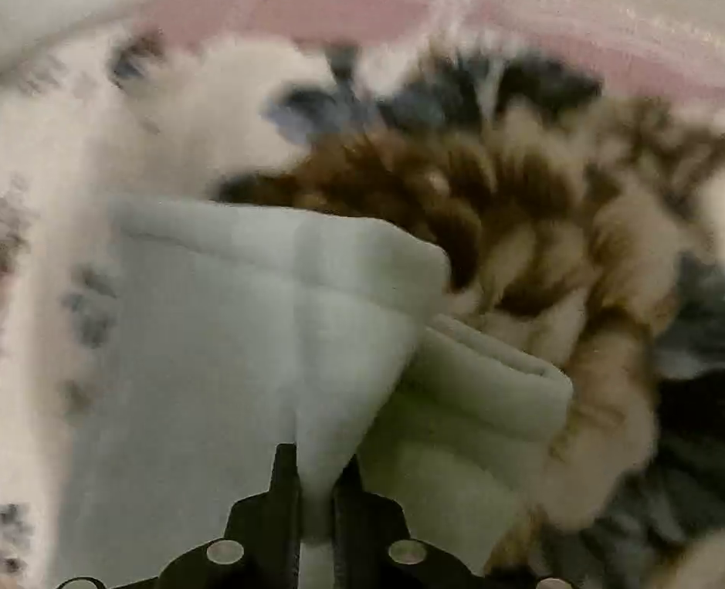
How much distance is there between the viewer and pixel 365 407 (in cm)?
10.7

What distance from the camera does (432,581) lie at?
6.7 cm

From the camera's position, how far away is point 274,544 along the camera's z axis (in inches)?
3.08

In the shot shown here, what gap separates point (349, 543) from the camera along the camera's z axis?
8.0 cm

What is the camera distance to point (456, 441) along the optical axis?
12.3 cm
